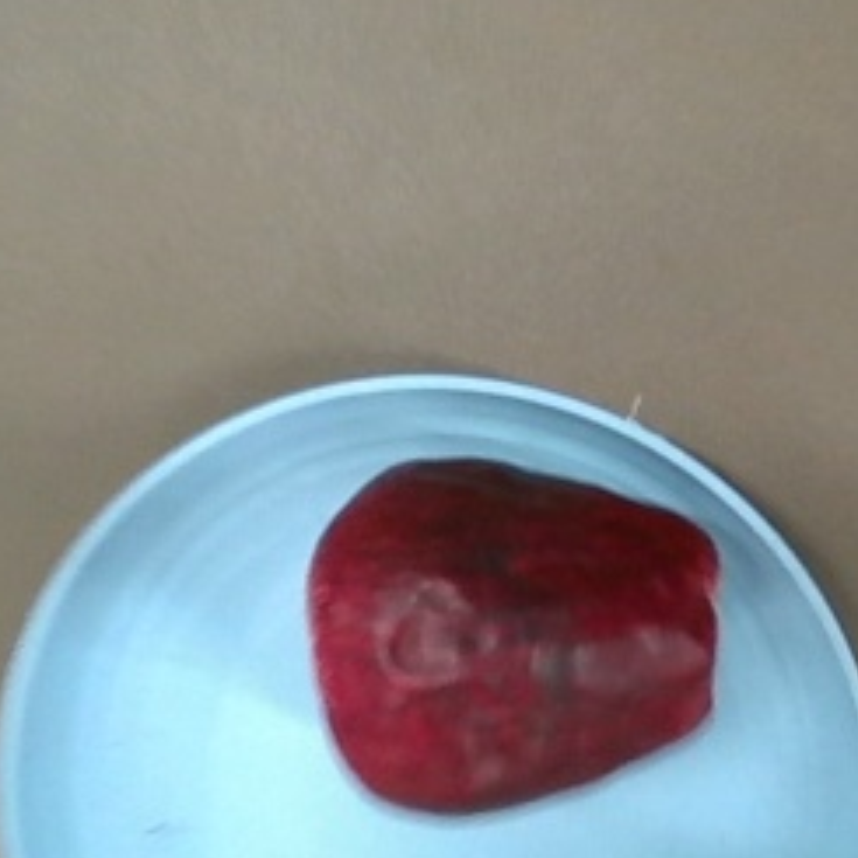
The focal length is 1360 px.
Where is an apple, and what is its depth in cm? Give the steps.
Location: (513, 635)
Opposite edges: (313, 635), (716, 635)
Size in the image = 716 - 313 = 403 px
Physical size ~ 7.7 cm
Depth = focal length * physical size / size in the image = 1360 * 7.7 / 403 = 26.0 cm
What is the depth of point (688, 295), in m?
0.31
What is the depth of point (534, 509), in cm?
26.3
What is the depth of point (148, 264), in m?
0.31
